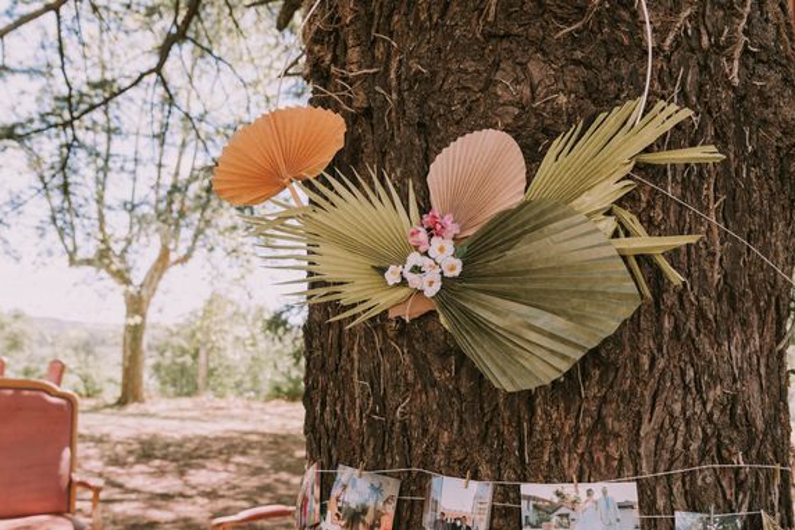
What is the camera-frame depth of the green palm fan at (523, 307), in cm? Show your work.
Opposite edges: (464, 353), (605, 235)
Real size across the line of sight ≈ 26.6 cm
Apparent size = √((605 - 464)² + (353 - 235)²) = 184 px
Focal length ≈ 640 px
Distance = focal length · real size / apparent size = 640 · 26.6 / 184 = 92.5 cm
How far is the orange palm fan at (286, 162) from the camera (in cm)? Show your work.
Opposite edges: (211, 185), (344, 119)
Real size across the line of sight ≈ 24.9 cm
Apparent size = √((344 - 211)² + (185 - 119)²) = 148 px
Distance = focal length · real size / apparent size = 640 · 24.9 / 148 = 107.7 cm
